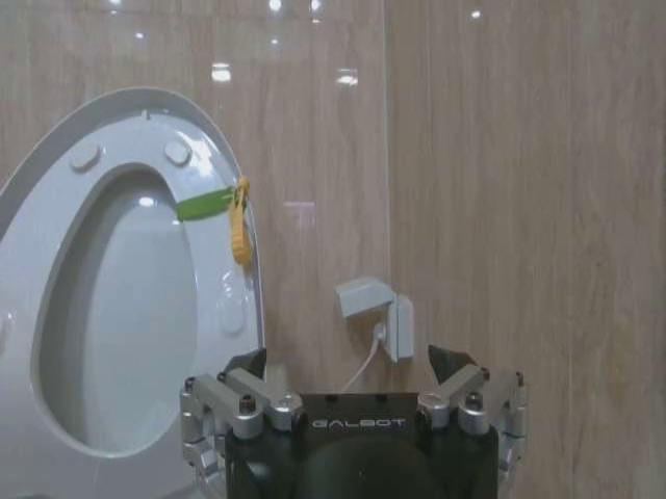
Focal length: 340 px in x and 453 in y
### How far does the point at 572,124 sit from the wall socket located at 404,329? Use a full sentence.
From the wall socket located at 404,329 to the point at 572,124 it is 44.0 cm.

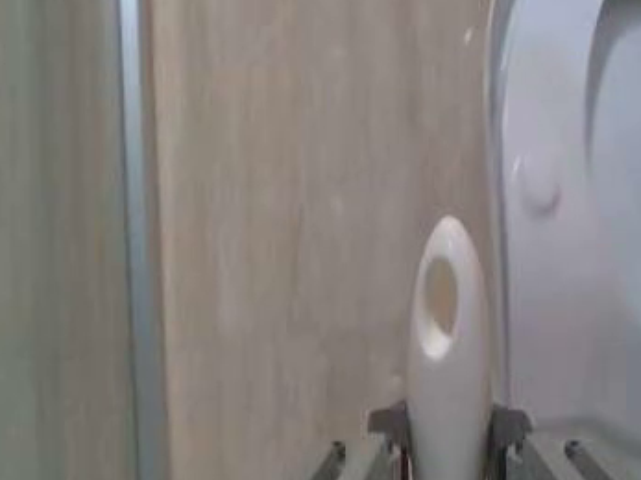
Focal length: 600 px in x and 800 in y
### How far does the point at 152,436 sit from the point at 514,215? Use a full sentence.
From the point at 514,215 to the point at 152,436 it is 55.1 cm.

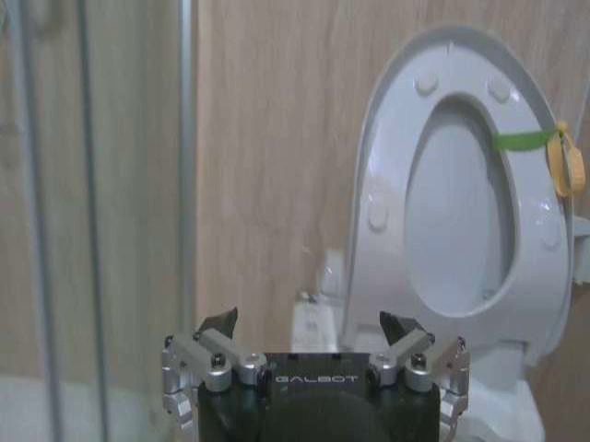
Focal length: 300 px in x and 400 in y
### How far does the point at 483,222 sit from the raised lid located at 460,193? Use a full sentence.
From the raised lid located at 460,193 to the point at 483,222 it is 6.1 cm.

